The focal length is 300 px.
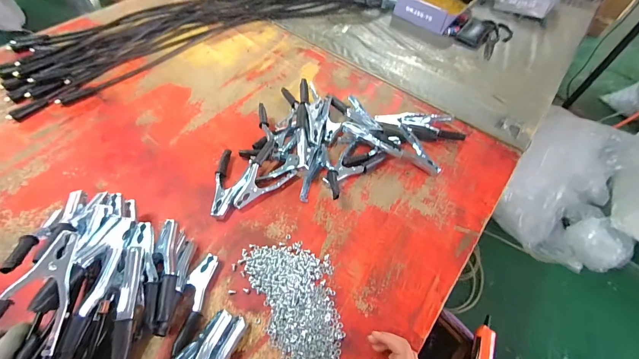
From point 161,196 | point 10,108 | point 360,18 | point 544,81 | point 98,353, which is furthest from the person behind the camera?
point 360,18

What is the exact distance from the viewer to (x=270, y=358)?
0.443 m

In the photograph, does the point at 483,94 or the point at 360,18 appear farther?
the point at 360,18

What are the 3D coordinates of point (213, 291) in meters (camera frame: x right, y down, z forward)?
(-0.172, 0.182, 0.491)

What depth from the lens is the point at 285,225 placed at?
0.564 meters

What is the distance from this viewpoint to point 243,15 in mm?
969

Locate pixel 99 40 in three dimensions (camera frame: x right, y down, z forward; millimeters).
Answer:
(-606, -382, 834)

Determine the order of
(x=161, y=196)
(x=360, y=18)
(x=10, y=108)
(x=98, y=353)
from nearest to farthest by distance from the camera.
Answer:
(x=98, y=353)
(x=161, y=196)
(x=10, y=108)
(x=360, y=18)

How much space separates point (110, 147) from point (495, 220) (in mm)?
1613

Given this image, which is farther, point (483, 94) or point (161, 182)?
point (483, 94)

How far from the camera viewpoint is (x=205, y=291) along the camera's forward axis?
486mm

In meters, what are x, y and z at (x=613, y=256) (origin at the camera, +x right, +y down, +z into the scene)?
(1.285, 0.335, 1.325)

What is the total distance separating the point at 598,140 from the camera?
1241 mm

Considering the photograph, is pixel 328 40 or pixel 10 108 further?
pixel 328 40

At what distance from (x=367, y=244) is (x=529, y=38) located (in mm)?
946

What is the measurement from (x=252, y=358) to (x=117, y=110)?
625 mm

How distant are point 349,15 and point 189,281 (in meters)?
0.951

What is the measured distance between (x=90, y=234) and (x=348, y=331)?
0.411 metres

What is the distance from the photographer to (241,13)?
97.2 cm

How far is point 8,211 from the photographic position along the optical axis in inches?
21.62

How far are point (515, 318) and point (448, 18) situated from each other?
4.036ft

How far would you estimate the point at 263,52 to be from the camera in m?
0.872

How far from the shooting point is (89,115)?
2.288 ft
